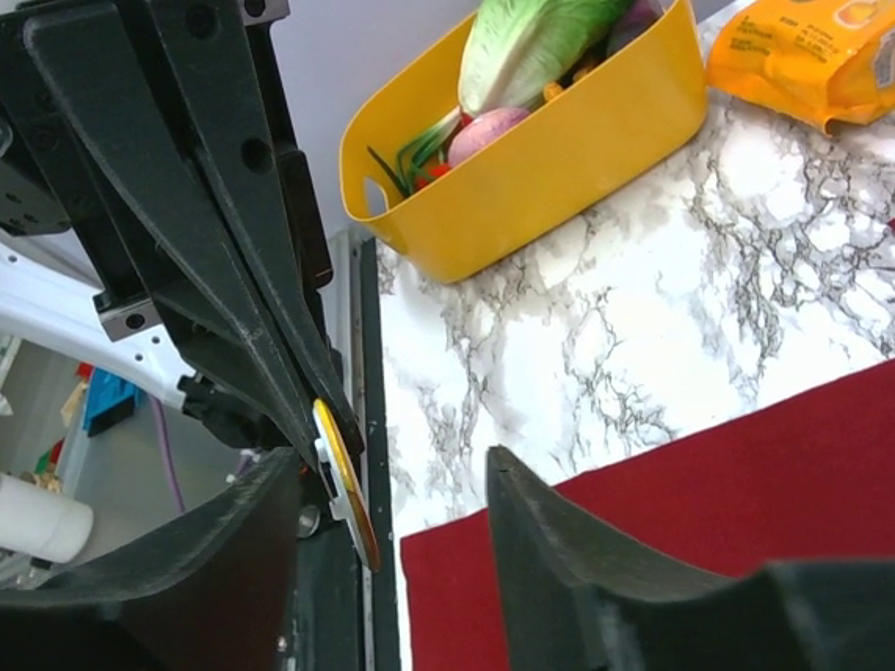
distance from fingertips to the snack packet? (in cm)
41.0
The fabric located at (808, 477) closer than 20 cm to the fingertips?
No
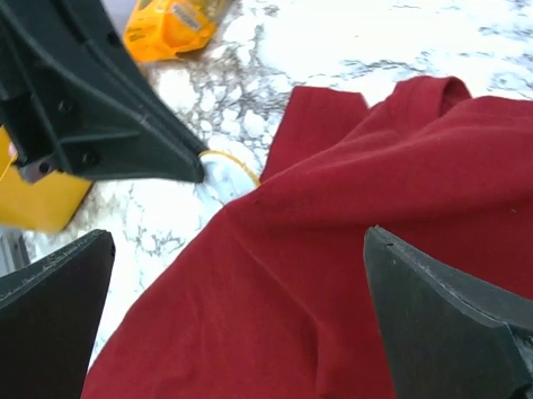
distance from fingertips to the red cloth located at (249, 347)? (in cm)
22.8
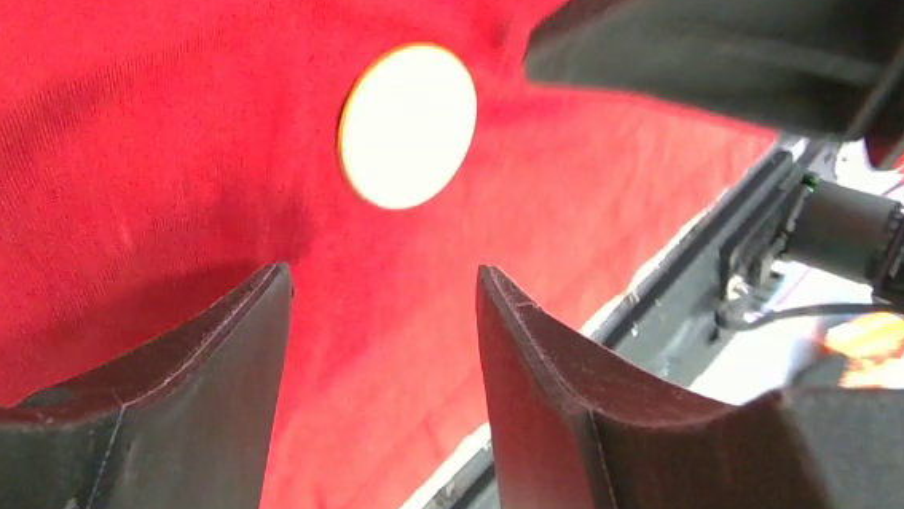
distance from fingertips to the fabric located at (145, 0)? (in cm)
7.8
